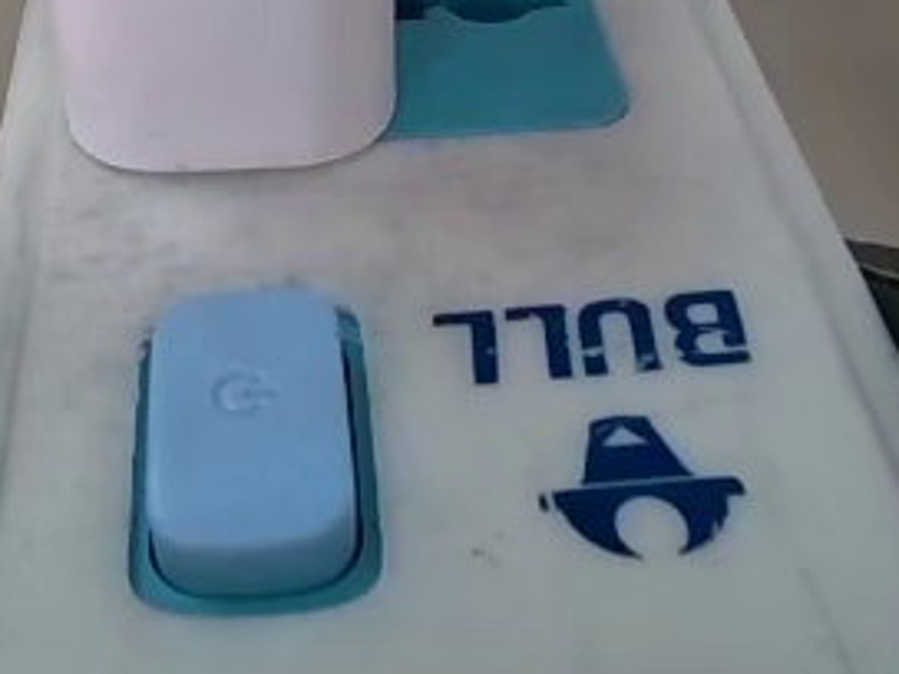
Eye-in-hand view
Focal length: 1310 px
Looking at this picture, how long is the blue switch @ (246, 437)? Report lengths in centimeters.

1.7

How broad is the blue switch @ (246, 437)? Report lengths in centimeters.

1.1

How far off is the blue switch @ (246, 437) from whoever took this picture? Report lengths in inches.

2.7

